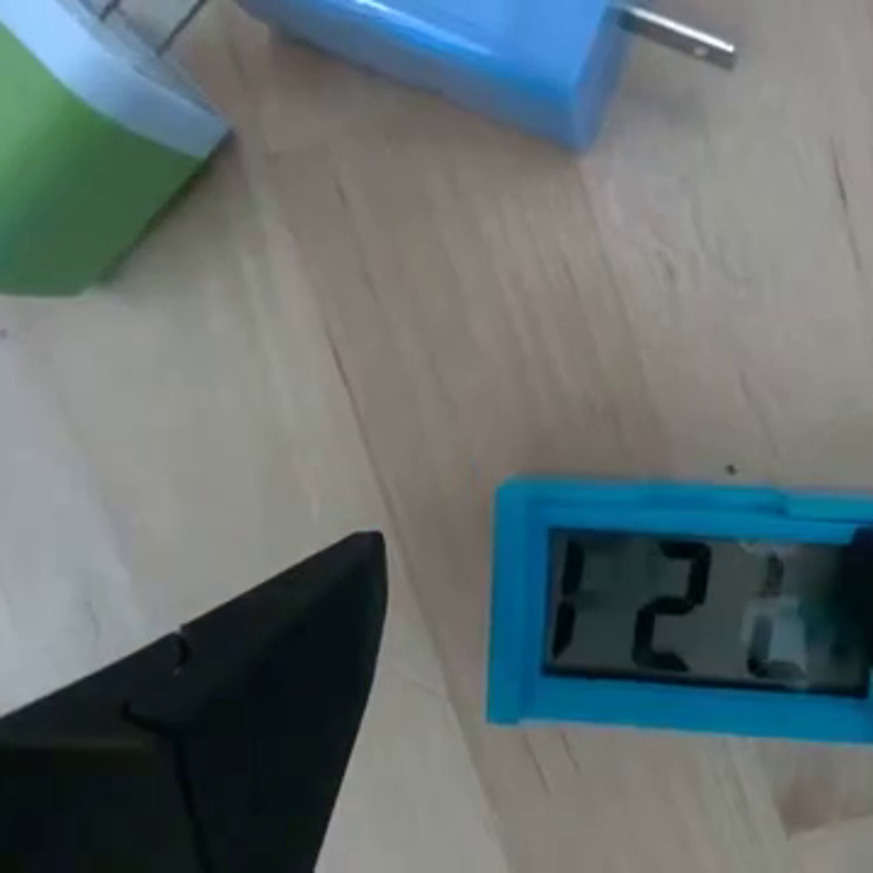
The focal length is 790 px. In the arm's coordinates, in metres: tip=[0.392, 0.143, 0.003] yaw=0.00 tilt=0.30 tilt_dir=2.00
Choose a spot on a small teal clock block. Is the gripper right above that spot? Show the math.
Small teal clock block: at (716, 605)
Going straight down, the gripper lands at: (631, 559)
Gap right in the picture ≈ 0.012 m
Gap up in the picture ≈ -0.006 m
Picture right, in the arm's axes = (cos(yaw), sin(yaw)) = (cos(0.00), sin(0.00)) = (1.000, 0.000)
Picture up, in the arm's axes = (-sin(yaw), cos(yaw)) = (0.000, 1.000)
Move = gap right × picture right + gap up × picture up = 0.012 × (1.000, 0.000) + (-0.006) × (0.000, 1.000) = (0.012, -0.006) m
Goal = tip + move = (0.392, 0.143) + (0.012, -0.006) = (0.404, 0.137) m
Distance to move = √(0.012² + (-0.006)²) = 0.013 m
Lined up (within 0.02 m)? 0.013 < 0.02, so yes
